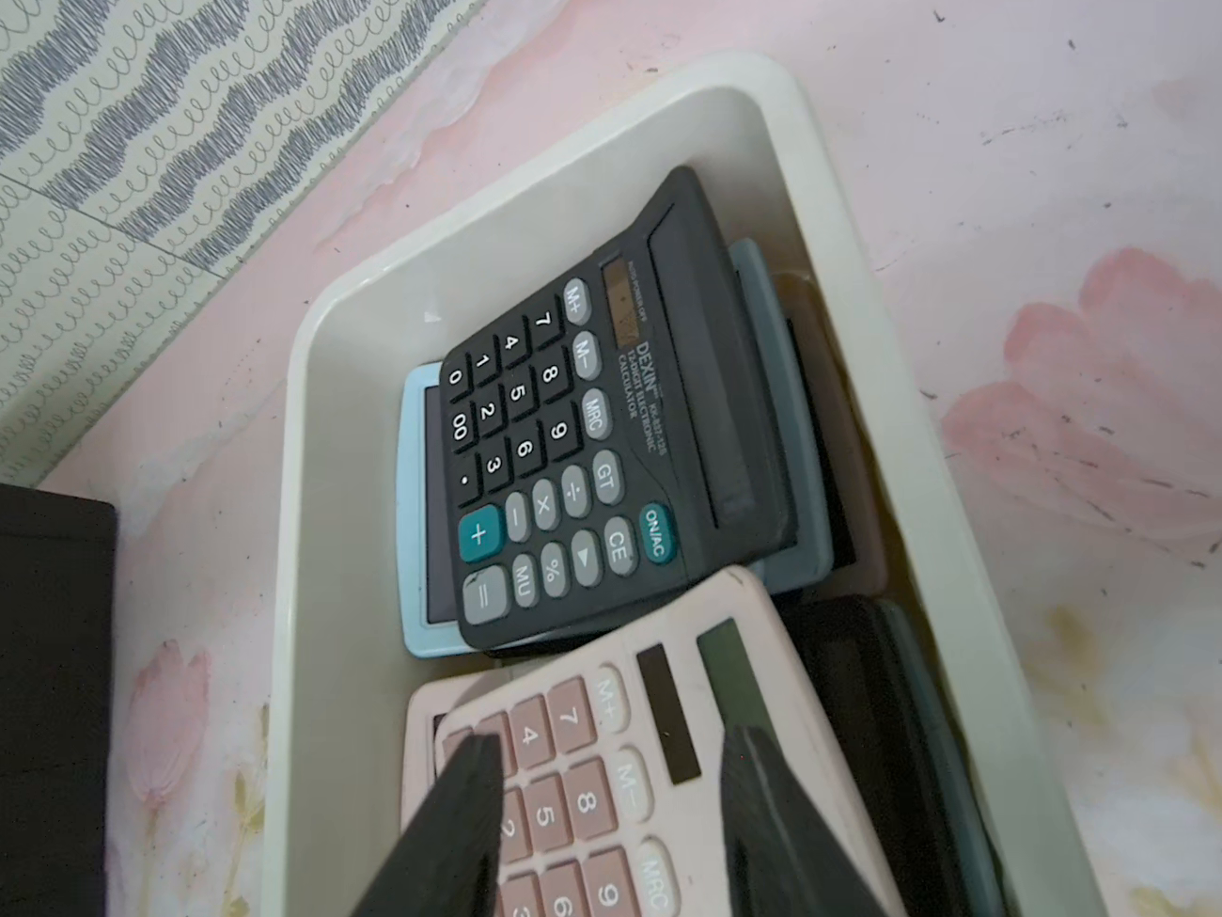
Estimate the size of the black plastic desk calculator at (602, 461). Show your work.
Actual size ≈ 11.9 cm
Edge pixels: (559, 276), (638, 613)
Size in pixels = sqrt((638 - 559)^2 + (613 - 276)^2) = 346 px
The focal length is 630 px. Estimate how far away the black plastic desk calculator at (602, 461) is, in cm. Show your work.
Distance = focal length * actual size / size in pixels = 630 * 11.9 / 346 = 21.7 cm
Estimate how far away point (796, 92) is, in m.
0.17
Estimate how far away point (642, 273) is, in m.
0.22
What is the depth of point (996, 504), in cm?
24.9
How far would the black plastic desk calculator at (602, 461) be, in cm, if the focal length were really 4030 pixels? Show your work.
Distance = focal length * actual size / size in pixels = 4030 * 11.9 / 346 = 138.6 cm
